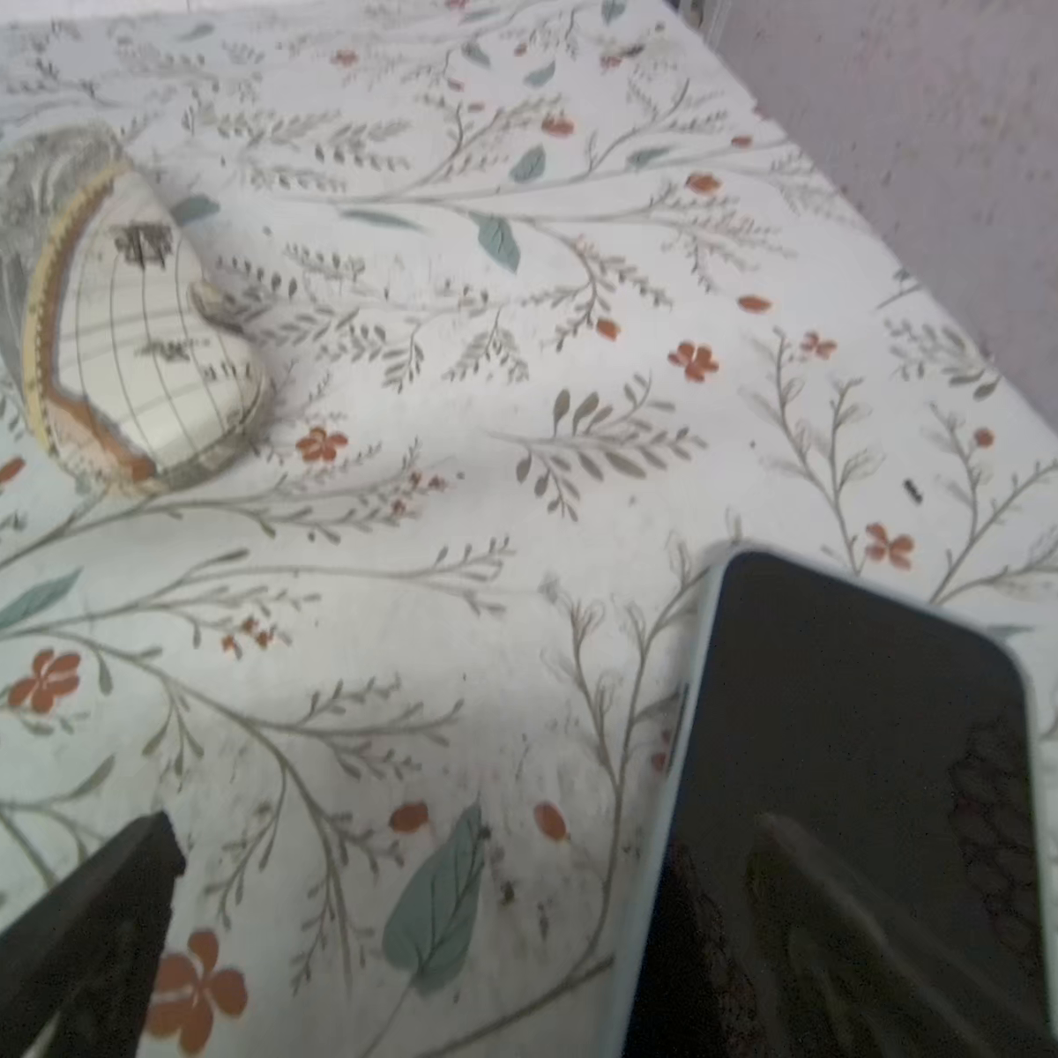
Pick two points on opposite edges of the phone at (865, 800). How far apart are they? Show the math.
Physical span ≈ 8.3 cm
Endpoints: (660, 804), (1032, 797)
Span in the image = √((1032 − 660)² + (804 − 797)²) = 372 px
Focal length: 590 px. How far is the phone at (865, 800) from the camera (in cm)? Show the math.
Depth = focal length × physical span / span in the image = 590 × 8.3 / 372 = 13.2 cm
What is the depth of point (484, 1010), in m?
0.115
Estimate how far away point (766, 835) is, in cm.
9.1
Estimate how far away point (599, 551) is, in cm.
16.6
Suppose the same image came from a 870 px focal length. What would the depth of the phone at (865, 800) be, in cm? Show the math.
Depth = focal length × physical span / span in the image = 870 × 8.3 / 372 = 19.4 cm
